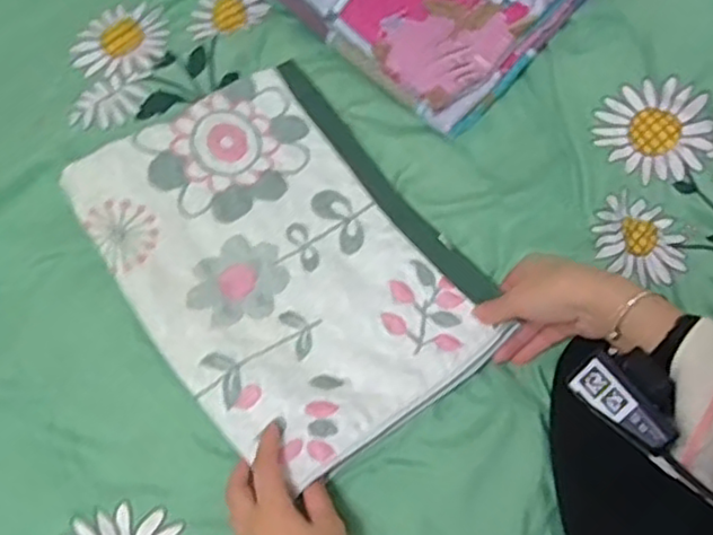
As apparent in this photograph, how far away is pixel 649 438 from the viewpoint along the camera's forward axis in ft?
1.417

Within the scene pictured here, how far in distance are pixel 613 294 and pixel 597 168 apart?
0.637 ft

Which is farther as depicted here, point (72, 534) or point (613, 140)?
point (613, 140)

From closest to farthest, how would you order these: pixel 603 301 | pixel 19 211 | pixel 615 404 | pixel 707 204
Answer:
pixel 615 404, pixel 603 301, pixel 707 204, pixel 19 211

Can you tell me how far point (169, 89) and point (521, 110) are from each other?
0.344 m

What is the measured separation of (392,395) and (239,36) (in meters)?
0.408

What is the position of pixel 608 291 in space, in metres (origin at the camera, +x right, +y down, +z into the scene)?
(0.172, 0.017, 0.497)

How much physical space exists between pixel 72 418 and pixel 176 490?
0.109 metres

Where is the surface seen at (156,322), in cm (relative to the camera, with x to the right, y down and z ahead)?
(-16.6, 4.5, 62.5)

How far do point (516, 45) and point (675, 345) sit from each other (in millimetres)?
355

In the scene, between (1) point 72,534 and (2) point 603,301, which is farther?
(1) point 72,534

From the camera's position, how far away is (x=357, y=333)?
614 mm

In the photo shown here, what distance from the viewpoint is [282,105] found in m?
0.712

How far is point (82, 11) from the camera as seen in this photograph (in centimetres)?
80.0

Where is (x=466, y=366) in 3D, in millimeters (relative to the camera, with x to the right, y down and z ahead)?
(87, 78, 583)

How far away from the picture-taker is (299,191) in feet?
2.205

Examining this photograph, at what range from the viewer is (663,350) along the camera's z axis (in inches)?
17.69

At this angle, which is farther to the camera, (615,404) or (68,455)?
(68,455)

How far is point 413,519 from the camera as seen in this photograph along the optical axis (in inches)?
22.06

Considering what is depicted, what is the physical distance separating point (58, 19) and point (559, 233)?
564 mm

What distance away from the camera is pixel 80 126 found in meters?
0.725

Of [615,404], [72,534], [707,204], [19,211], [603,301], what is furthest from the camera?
[19,211]

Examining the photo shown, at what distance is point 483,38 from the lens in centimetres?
68.6
